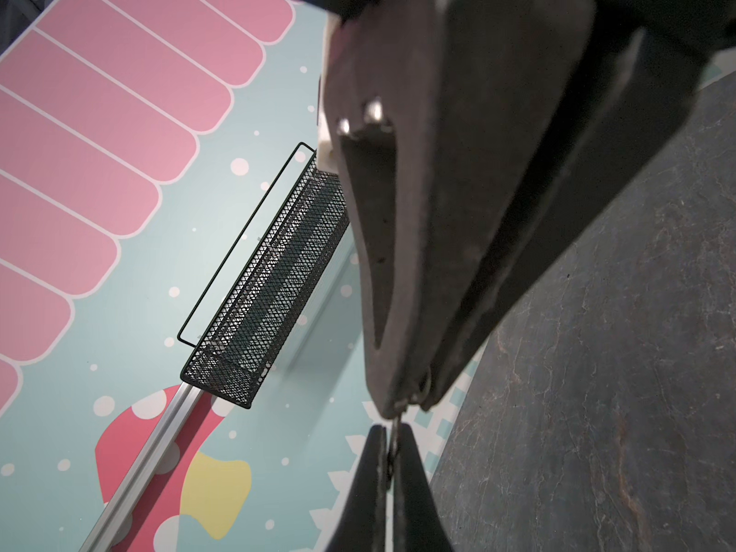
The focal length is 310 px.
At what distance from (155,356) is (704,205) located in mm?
776

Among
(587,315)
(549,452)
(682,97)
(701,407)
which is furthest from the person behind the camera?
(587,315)

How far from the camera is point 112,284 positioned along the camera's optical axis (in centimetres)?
52.5

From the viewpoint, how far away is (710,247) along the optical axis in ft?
0.974

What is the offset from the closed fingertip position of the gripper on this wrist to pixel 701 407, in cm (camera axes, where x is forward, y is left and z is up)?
(15.2, -28.0, -5.7)

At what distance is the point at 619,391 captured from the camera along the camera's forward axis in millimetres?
315

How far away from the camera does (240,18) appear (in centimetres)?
60.2

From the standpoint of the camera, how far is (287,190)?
22.56 inches

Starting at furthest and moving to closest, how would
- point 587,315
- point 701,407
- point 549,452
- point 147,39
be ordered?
point 147,39
point 587,315
point 549,452
point 701,407

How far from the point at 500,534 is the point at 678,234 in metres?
0.393

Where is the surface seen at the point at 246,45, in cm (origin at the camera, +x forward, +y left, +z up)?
(60.0, 23.3, 41.7)

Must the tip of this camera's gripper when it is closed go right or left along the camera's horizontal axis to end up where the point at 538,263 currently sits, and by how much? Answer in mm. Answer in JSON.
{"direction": "right", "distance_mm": 27}

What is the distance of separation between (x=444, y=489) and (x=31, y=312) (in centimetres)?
68.4

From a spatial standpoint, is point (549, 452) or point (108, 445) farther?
point (108, 445)

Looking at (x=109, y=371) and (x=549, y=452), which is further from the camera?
(x=109, y=371)

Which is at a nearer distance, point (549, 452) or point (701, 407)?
point (701, 407)

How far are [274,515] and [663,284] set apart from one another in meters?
0.638

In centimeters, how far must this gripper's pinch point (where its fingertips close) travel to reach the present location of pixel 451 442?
51.0

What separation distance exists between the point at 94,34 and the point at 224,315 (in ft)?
1.765

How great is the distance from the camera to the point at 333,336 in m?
0.579

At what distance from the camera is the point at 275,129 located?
59.6 centimetres

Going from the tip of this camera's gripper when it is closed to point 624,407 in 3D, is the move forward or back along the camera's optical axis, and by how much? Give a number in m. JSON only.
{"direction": "forward", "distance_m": 0.209}

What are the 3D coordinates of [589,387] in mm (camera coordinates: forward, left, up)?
(348, -261, -122)

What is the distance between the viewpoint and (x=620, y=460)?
0.286 metres

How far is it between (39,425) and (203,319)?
0.253 meters

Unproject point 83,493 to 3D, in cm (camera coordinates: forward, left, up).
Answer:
(49.3, 41.6, -29.8)

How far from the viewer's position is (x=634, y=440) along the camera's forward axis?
0.926 feet
